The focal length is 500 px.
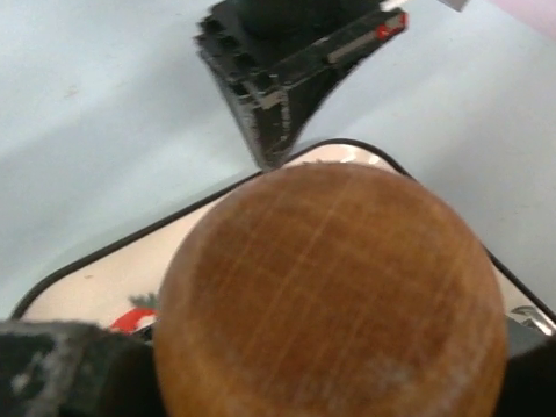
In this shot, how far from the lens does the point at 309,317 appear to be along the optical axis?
0.201ft

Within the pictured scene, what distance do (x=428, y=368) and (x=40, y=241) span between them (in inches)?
11.25

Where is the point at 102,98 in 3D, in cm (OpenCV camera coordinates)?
(-12.4, -8.0, 37.2)

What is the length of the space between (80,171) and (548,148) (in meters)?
0.387

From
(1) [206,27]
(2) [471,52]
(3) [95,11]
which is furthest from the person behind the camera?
(2) [471,52]

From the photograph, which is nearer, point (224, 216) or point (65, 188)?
point (224, 216)

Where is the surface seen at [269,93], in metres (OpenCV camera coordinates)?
(-0.003, -0.055, 0.239)

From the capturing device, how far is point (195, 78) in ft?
1.318

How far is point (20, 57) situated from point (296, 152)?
212 mm

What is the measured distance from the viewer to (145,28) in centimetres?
42.7

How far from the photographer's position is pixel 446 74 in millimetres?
470

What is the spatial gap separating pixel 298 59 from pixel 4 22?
27.9 centimetres

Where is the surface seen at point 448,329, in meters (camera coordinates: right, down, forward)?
(0.021, 0.015, 0.059)

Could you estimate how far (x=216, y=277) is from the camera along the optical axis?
6.7 cm

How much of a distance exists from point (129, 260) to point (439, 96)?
309 mm

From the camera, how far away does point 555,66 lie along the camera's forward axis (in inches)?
20.46

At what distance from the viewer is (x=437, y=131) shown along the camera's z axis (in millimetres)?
417

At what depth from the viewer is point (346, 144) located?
373mm

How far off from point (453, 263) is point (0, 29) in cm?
42.7

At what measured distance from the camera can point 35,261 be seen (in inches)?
11.52

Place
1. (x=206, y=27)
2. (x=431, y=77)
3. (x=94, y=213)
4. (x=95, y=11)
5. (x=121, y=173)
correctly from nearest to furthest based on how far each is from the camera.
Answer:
(x=206, y=27) < (x=94, y=213) < (x=121, y=173) < (x=95, y=11) < (x=431, y=77)

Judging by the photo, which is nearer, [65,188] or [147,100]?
[65,188]

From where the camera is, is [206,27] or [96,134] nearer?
[206,27]
